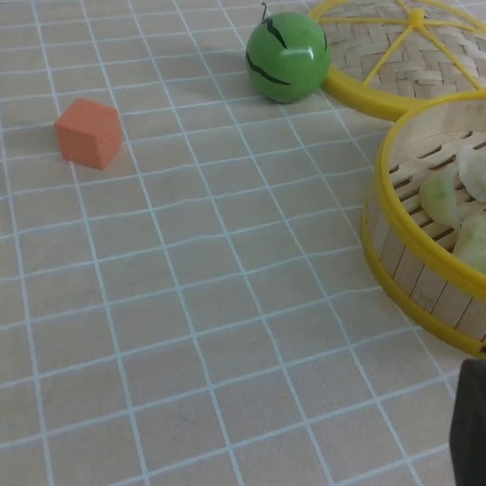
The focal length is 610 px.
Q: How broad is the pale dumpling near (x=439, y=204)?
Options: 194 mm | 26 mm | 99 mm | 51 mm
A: 26 mm
